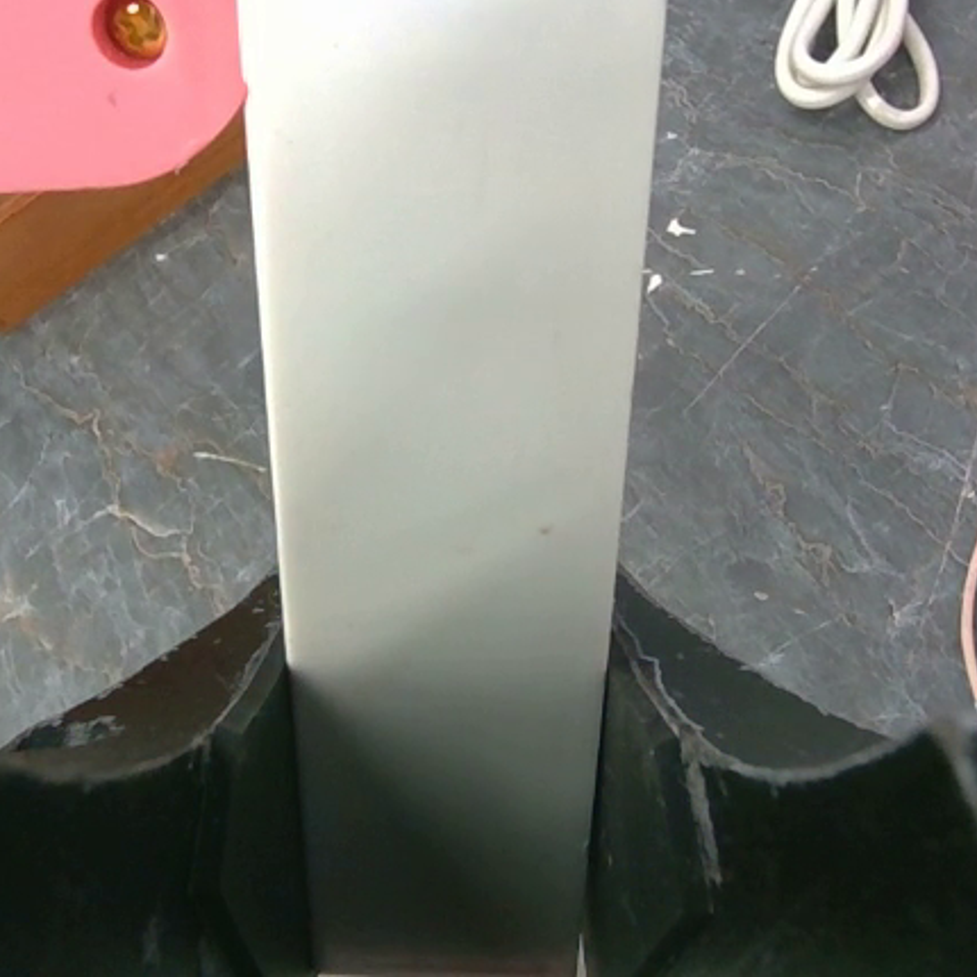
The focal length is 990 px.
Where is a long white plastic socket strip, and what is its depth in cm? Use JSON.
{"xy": [448, 10], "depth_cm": 7.1}
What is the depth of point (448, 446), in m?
0.085
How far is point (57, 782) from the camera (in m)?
0.043
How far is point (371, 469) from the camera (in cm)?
8.6
